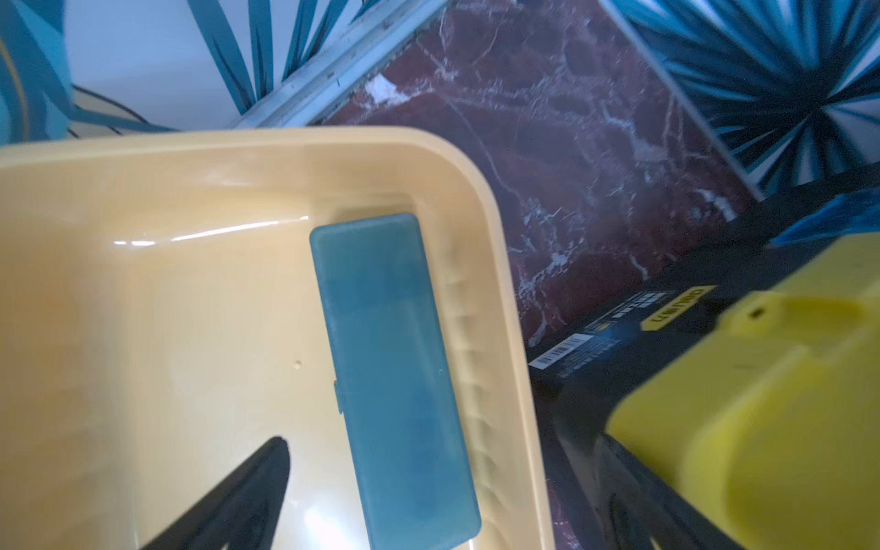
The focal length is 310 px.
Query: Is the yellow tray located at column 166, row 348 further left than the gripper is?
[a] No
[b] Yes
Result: b
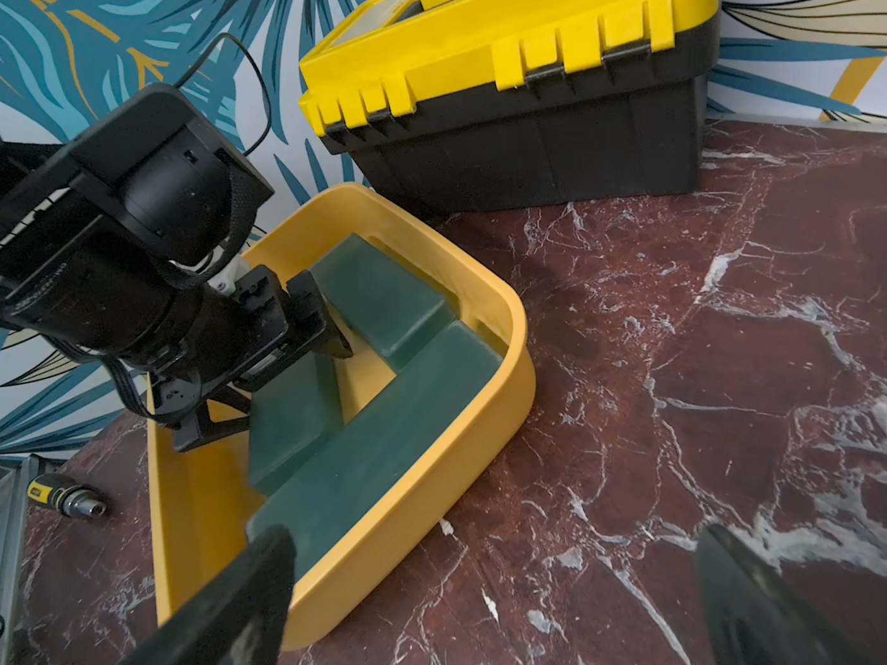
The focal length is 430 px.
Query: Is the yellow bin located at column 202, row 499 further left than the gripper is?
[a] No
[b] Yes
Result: b
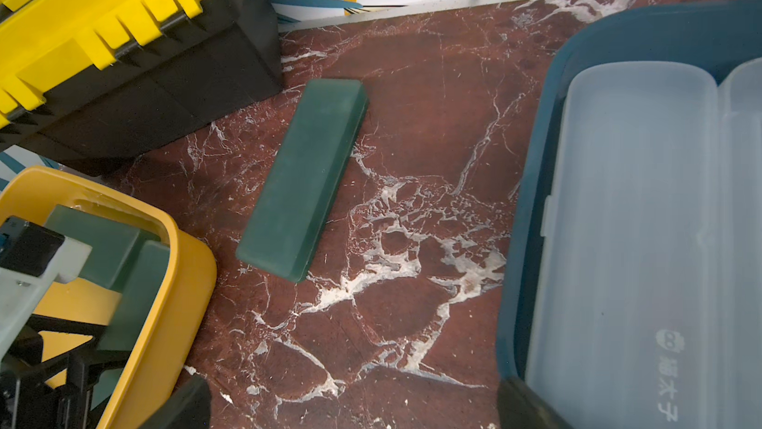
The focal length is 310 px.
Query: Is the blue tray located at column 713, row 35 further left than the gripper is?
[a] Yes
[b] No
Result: b
